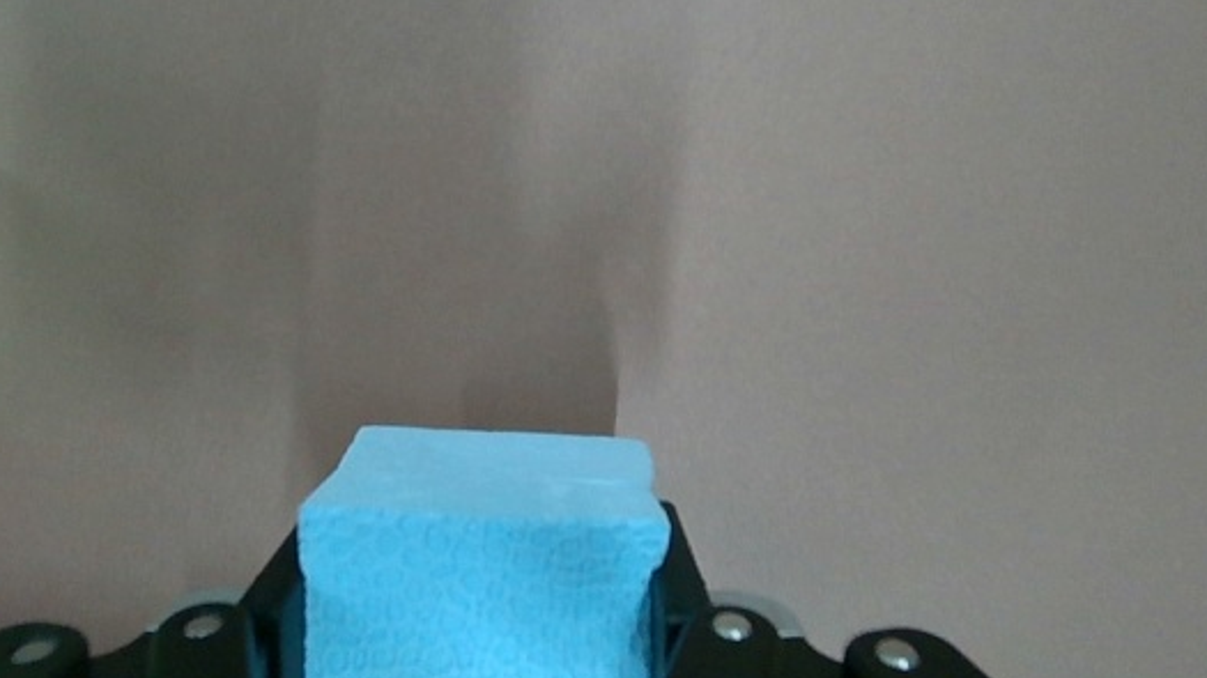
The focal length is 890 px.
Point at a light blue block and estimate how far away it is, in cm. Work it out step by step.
Position in the image: (477, 564)
Opposite edges: (305, 603), (645, 620)
Size in pixels = sqrt((645 - 305)^2 + (620 - 603)^2) = 340 px
Real size ≈ 5.1 cm
Distance from the camera = focal length * real size / size in pixels = 890 * 5.1 / 340 = 13.3 cm
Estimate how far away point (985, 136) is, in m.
0.208
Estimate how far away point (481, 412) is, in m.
0.201
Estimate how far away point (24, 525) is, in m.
0.195
